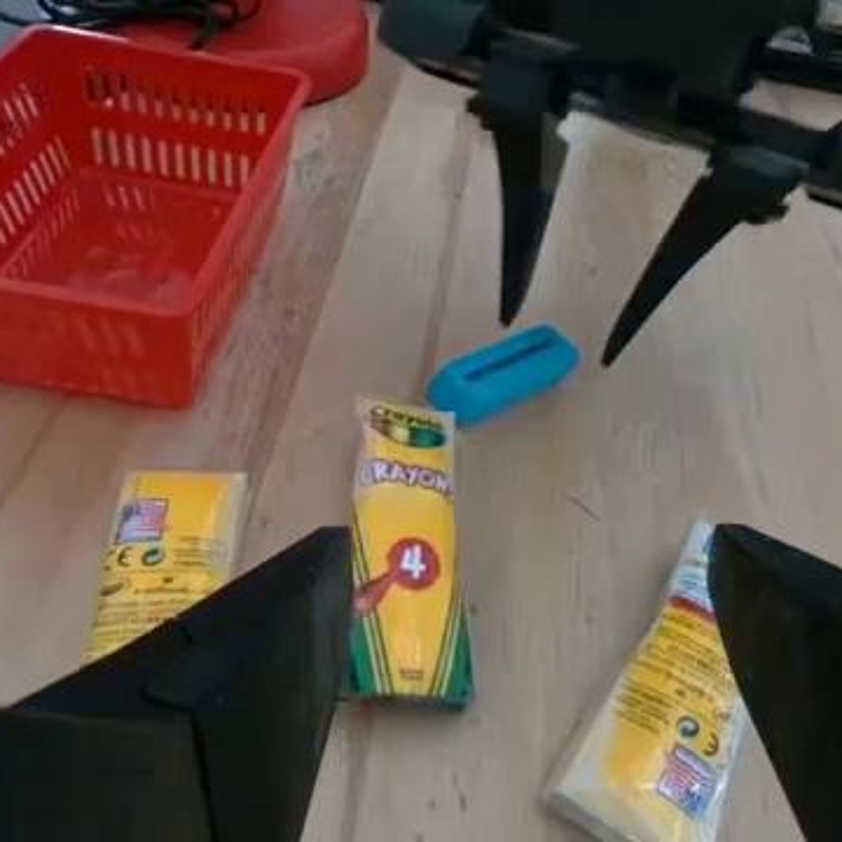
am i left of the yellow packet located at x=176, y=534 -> Nope.
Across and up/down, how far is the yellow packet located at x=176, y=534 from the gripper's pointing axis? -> 8.5 centimetres to the left, 4.1 centimetres down.
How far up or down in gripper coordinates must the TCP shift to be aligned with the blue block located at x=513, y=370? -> 2.2 centimetres down.
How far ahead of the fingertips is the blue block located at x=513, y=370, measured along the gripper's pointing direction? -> About 16.9 centimetres.
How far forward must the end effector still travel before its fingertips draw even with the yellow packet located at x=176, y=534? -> About 8.2 centimetres.
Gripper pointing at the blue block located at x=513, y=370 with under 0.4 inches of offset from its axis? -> Nope.
